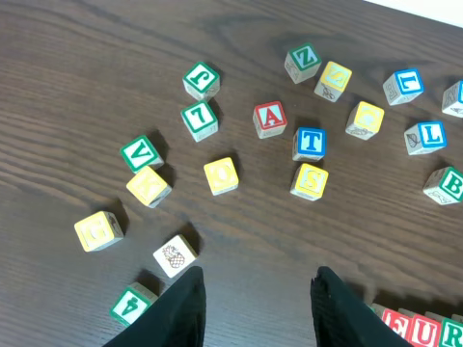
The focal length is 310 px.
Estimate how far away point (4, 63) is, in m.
0.36
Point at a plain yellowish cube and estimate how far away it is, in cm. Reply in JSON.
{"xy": [149, 188], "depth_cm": 31.4}
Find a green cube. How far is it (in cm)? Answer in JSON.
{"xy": [139, 152], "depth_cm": 32.1}
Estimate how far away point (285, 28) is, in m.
0.40
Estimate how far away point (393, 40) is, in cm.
40.8
